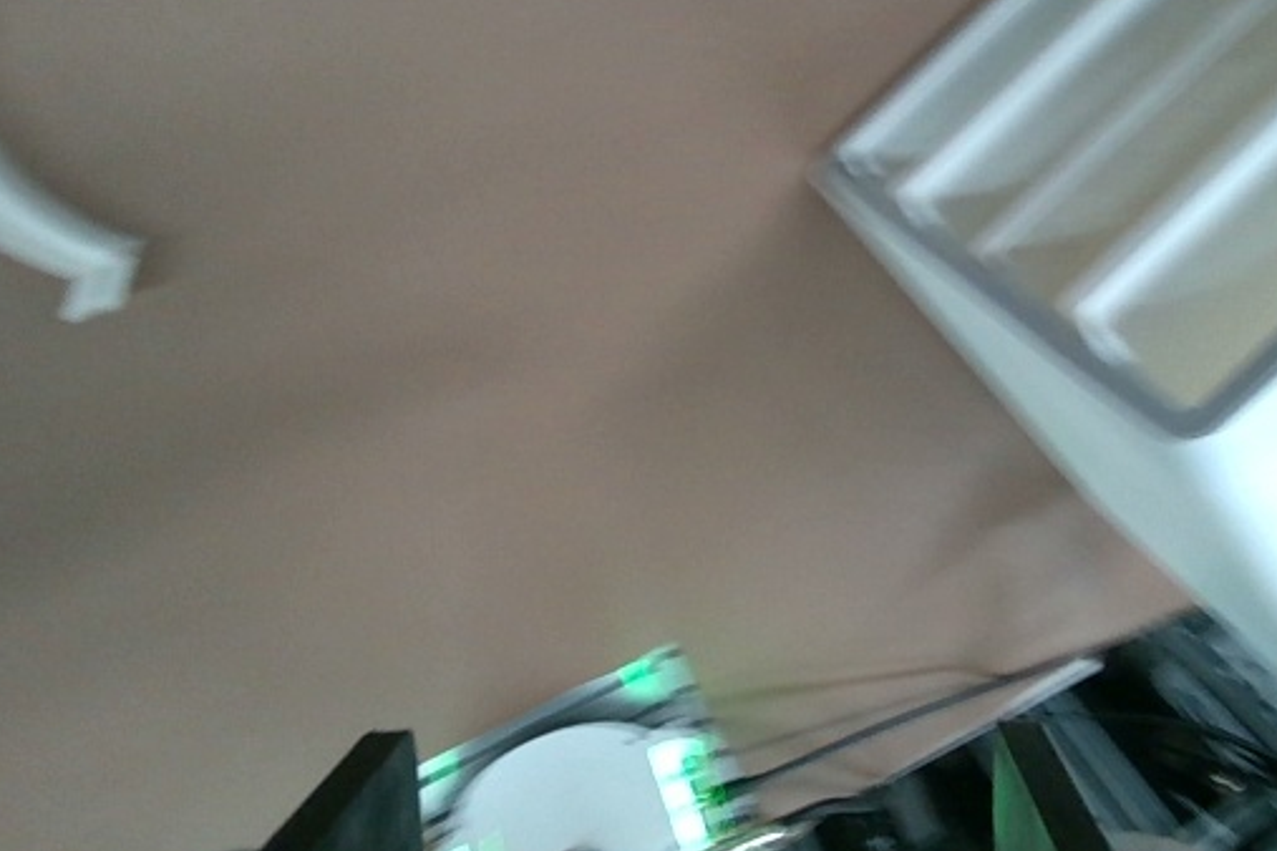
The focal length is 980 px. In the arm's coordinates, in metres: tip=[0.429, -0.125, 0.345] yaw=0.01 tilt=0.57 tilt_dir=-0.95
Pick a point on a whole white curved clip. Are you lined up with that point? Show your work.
Whole white curved clip: pixel (6, 212)
Where the gripper would land: (485, 145)
Error right in the image: about -0.182 m
Error up in the image: about 0.004 m
Image right, in the arm's axes = (cos(yaw), sin(yaw)) = (cos(0.01), sin(0.01)) = (1.000, 0.010)
Image up, in the arm's axes = (-sin(yaw), cos(yaw)) = (-0.010, 1.000)
Move = error right * image right + error up * image up = -0.182 * (1.000, 0.010) + 0.004 * (-0.010, 1.000) = (-0.182, 0.002) m
New position = tip + move = (0.429, -0.125) + (-0.182, 0.002) = (0.247, -0.123) m
Distance to move = sqrt((-0.182)^2 + 0.002^2) = 0.182 m
Lined up (within 0.02 m)? 0.182 >= 0.02, so no
